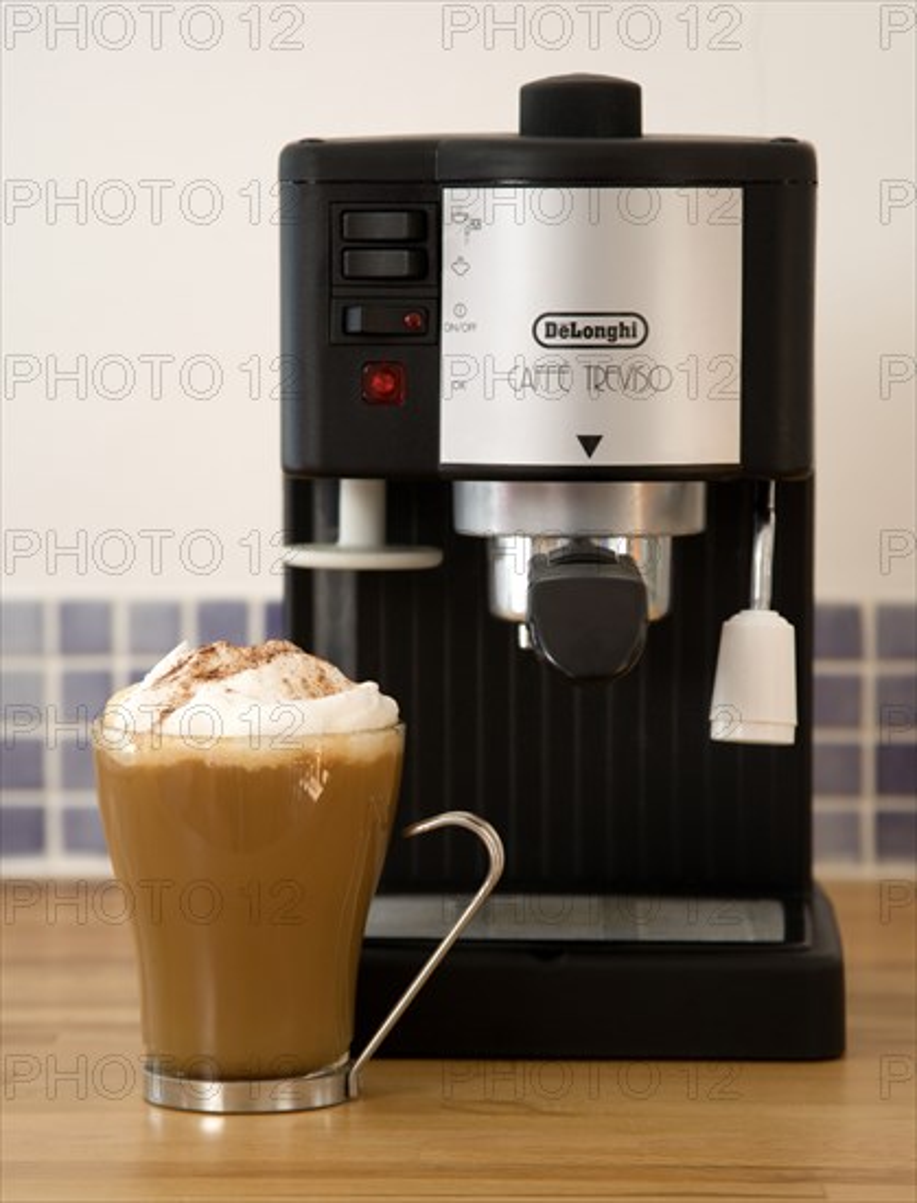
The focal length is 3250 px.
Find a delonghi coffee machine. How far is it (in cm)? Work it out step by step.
Location: (570, 563)
Edge pixels: (524, 90), (635, 1055)
Size in the image = √((635 − 524)² + (1055 − 90)²) = 971 px
True size ≈ 28.5 cm
Distance from the camera = focal length × true size ÷ size in the image = 3250 × 28.5 ÷ 971 = 95.4 cm
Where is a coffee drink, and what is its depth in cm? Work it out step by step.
Location: (248, 851)
Edge pixels: (239, 1079), (248, 650)
Size in the image = √((248 − 239)² + (1079 − 650)²) = 429 px
True size ≈ 12.1 cm
Distance from the camera = focal length × true size ÷ size in the image = 3250 × 12.1 ÷ 429 = 91.7 cm
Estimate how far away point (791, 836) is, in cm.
101.7
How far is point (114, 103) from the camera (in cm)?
119.0
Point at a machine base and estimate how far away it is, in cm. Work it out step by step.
Location: (613, 998)
Edge pixels: (360, 1002), (841, 994)
Size in the image = √((841 − 360)² + (1002 − 994)²) = 481 px
True size ≈ 14.2 cm
Distance from the camera = focal length × true size ÷ size in the image = 3250 × 14.2 ÷ 481 = 95.9 cm
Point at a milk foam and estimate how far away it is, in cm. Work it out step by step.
Location: (248, 696)
Edge pixels: (114, 696), (392, 698)
Size in the image = √((392 − 114)² + (698 − 696)²) = 278 px
True size ≈ 7.8 cm
Distance from the camera = focal length × true size ÷ size in the image = 3250 × 7.8 ÷ 278 = 91.2 cm
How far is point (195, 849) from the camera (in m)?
0.91
